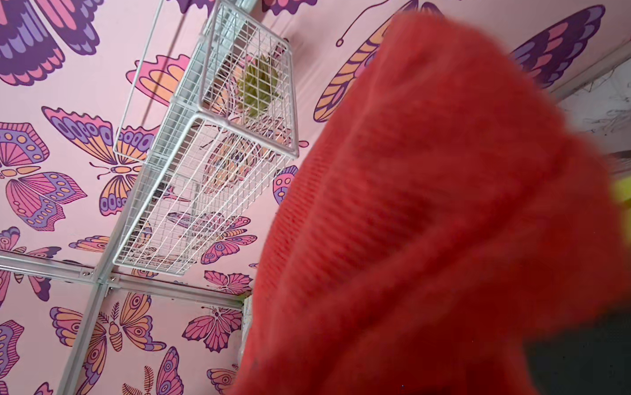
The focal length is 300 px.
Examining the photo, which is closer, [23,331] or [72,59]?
[72,59]

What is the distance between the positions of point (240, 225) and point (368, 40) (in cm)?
45.0

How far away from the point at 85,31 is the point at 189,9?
0.126m

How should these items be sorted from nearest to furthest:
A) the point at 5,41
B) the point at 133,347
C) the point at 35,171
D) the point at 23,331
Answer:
1. the point at 5,41
2. the point at 35,171
3. the point at 23,331
4. the point at 133,347

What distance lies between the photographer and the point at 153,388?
0.748 metres

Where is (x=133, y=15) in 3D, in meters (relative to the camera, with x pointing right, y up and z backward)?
(-0.201, 0.187, -0.315)

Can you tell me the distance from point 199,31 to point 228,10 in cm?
8.0

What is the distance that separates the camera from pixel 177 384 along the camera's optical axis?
784 mm

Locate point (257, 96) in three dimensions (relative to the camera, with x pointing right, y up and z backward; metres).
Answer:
(-0.057, 0.091, -0.284)

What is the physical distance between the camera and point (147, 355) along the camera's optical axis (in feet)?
2.526

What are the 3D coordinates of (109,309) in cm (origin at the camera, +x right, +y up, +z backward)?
(-53.8, -27.1, -76.1)

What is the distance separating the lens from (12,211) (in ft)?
1.827

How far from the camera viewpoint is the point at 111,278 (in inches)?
30.26

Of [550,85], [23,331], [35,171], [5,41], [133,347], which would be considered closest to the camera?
[5,41]

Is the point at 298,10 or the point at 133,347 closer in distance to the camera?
the point at 298,10

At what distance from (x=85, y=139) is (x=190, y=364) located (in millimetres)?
643

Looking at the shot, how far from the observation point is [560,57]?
1.273ft

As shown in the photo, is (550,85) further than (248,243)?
No

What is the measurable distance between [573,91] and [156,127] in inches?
22.47

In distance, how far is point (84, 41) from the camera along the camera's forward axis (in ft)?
1.090

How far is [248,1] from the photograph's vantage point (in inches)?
10.88

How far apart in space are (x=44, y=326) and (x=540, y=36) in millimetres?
1048

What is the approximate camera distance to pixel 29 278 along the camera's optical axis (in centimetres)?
68.5
